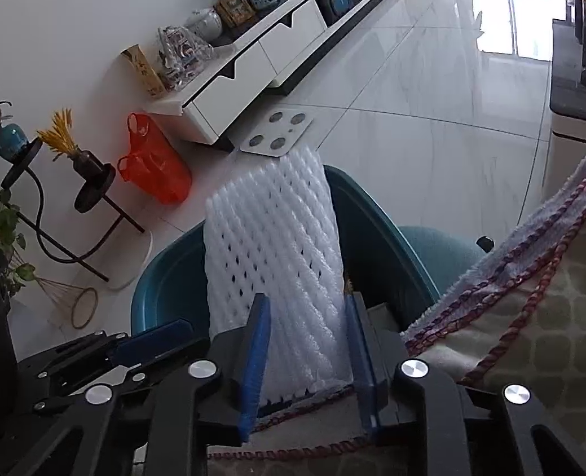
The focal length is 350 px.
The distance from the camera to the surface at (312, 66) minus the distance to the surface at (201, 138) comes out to 0.26 m.
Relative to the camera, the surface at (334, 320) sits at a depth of 0.12 m.
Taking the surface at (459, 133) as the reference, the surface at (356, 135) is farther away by 0.21 m.
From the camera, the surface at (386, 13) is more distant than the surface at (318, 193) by 1.65 m.
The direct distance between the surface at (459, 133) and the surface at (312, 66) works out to 0.98 m.
